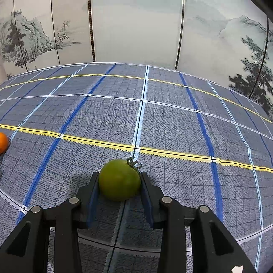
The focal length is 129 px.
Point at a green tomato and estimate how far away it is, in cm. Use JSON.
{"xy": [119, 179], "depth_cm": 9.6}
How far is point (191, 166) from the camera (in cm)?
13.2
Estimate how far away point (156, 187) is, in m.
0.09
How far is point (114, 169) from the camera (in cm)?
10.0
